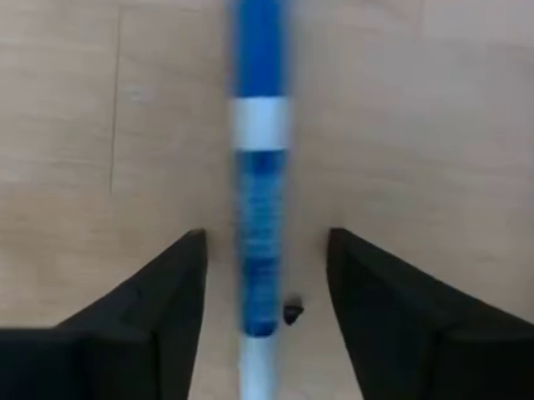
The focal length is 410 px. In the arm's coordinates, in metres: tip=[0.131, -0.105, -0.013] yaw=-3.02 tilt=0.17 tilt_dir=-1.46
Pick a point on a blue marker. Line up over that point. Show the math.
Blue marker: at (258, 184)
Where the gripper would land: (263, 244)
Offset right in the picture ≈ -0.002 m
Offset up in the picture ≈ 0.018 m
Picture right, in the arm's axes = (cos(yaw), sin(yaw)) = (cos(-3.02), sin(-3.02)) = (-0.993, -0.121)
Picture up, in the arm's axes = (-sin(yaw), cos(yaw)) = (0.121, -0.993)
Move = offset right * picture right + offset up * picture up = -0.002 * (-0.993, -0.121) + 0.018 * (0.121, -0.993) = (0.004, -0.018) m
New position = tip + move = (0.131, -0.105) + (0.004, -0.018) = (0.135, -0.123) m
Length of the move = sqrt(0.004^2 + (-0.018)^2) = 0.018 m
Lined up already (within 0.02 m)? 0.018 < 0.02, so yes
